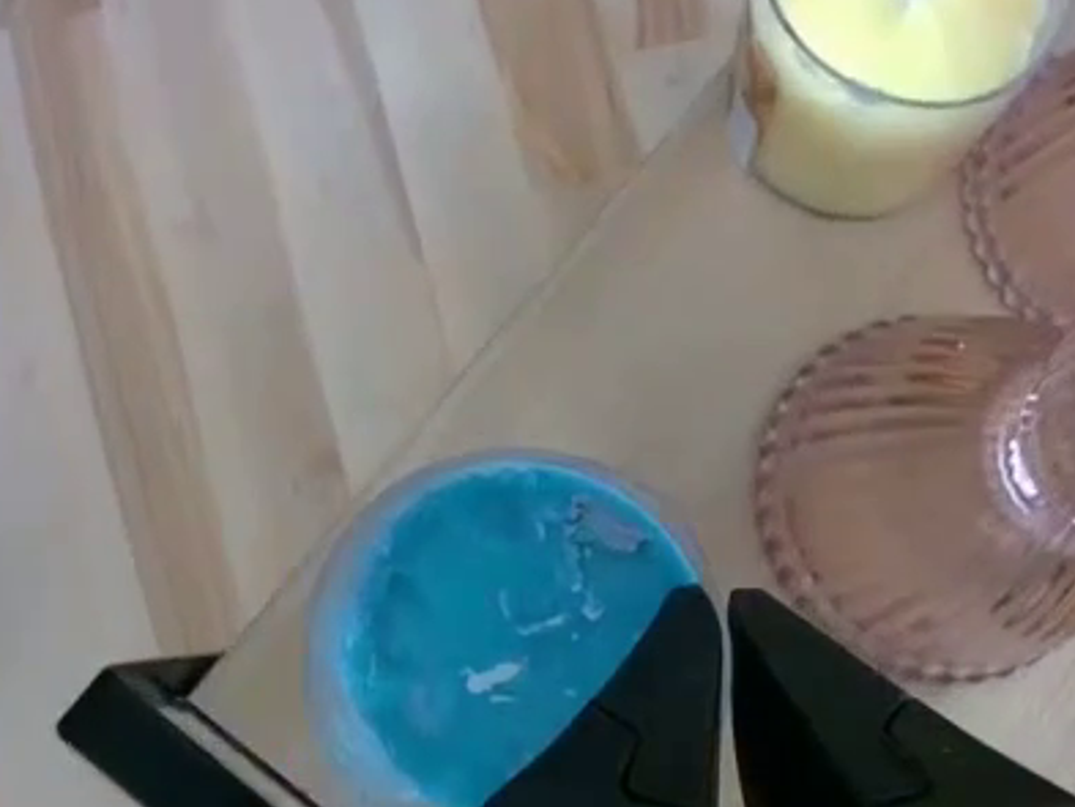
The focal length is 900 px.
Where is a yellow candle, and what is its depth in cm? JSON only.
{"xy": [873, 75], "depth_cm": 13.8}
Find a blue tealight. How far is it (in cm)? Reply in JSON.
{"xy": [510, 562], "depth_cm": 11.2}
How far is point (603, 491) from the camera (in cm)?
11.4
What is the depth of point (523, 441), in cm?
16.8
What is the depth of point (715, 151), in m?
0.180
